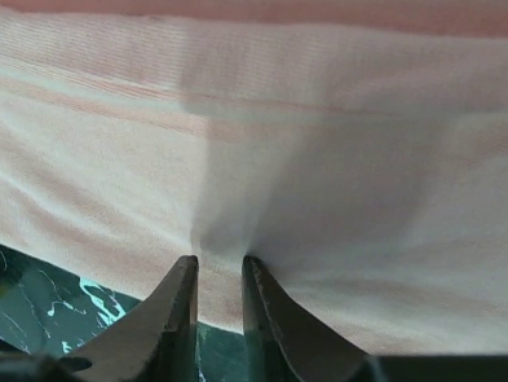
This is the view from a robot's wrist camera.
[request] From the jaws, how far left or right is the pink hem at 321,71?
[reply] Right by 0.8 in.
